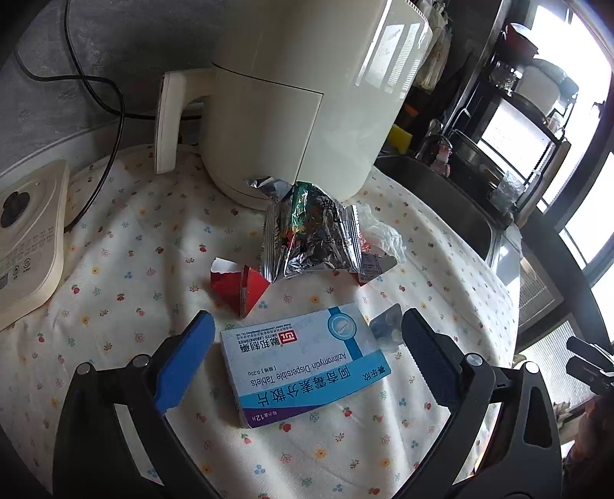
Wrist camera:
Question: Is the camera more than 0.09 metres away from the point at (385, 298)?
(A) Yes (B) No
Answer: A

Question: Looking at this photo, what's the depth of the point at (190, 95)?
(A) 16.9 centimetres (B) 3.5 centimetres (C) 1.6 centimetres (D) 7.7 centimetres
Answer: A

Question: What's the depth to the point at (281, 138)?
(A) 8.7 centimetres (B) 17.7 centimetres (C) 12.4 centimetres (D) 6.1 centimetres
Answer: B

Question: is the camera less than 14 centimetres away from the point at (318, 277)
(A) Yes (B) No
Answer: B

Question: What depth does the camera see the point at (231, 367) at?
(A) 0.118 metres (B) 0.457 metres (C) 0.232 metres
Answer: A

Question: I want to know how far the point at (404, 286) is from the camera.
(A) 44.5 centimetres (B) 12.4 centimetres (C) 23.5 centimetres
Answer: C

